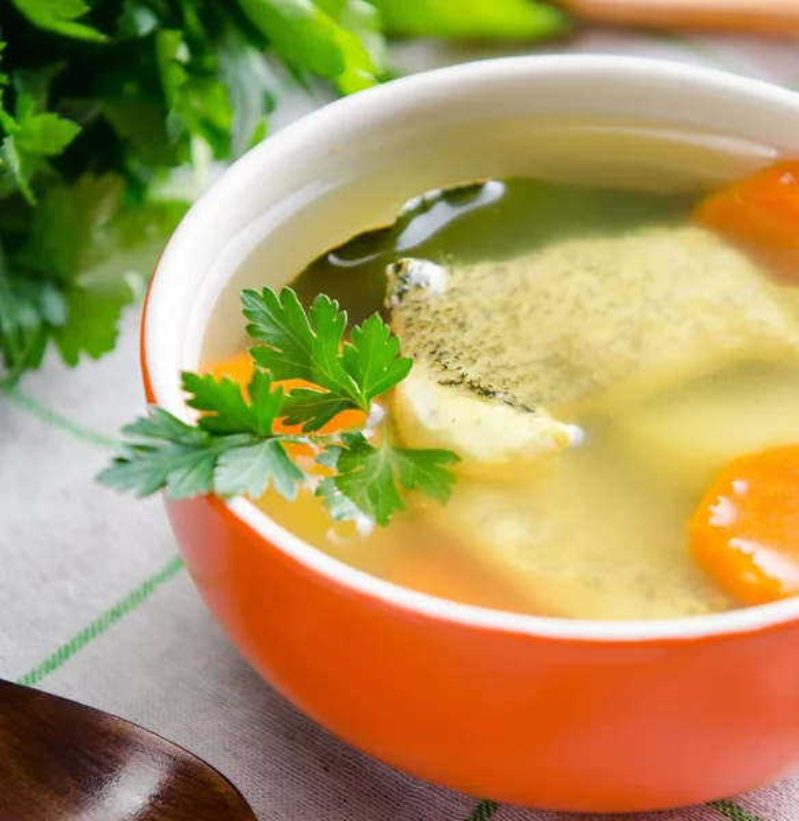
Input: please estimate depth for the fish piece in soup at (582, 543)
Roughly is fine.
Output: 27 centimeters
